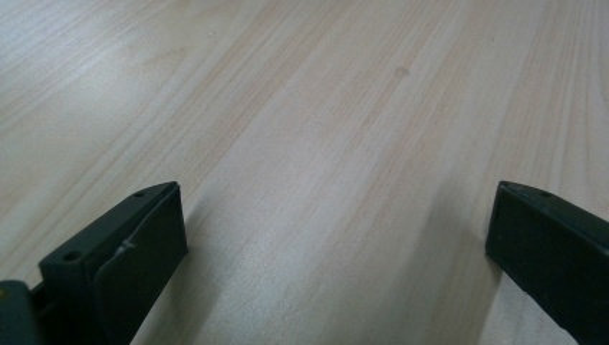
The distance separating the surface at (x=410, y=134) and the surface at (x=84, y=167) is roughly 0.12 m.
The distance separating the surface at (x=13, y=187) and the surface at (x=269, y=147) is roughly 0.09 m.
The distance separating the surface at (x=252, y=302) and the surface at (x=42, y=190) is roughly 0.09 m.
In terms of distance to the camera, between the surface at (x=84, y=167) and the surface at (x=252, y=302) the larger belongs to the surface at (x=84, y=167).
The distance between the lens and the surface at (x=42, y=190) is 0.11 m.
